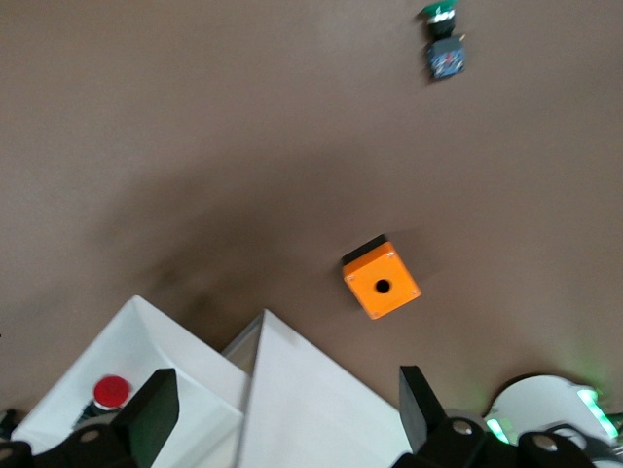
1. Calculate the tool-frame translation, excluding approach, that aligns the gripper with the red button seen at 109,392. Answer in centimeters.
22.2 to the left, 15.1 down
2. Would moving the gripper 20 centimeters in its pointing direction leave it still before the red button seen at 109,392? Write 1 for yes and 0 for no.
1
